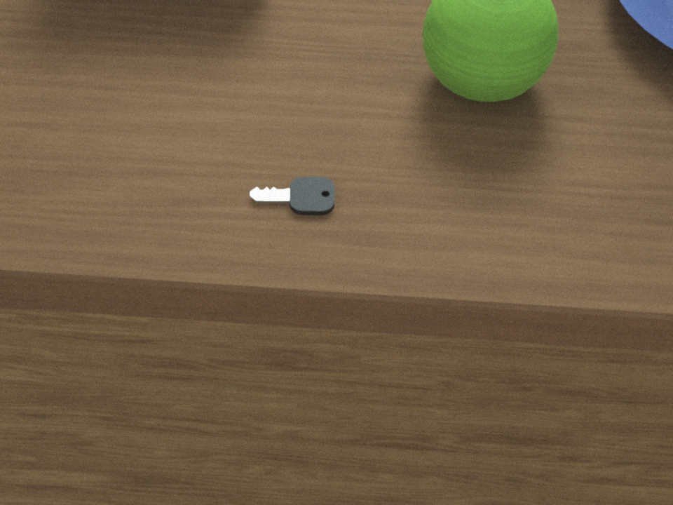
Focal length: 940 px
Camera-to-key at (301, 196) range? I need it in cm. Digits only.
44.5

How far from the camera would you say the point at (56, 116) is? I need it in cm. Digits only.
47.8

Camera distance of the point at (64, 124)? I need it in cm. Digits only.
47.5

